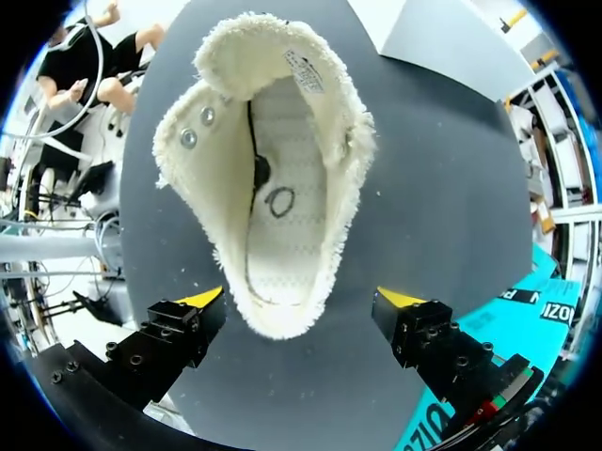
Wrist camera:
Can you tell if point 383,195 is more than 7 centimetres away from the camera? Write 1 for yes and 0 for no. 1
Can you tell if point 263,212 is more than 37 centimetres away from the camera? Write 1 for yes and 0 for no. 0
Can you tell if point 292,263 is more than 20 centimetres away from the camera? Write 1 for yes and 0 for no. 0
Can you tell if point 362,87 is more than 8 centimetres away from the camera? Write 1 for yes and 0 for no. 1
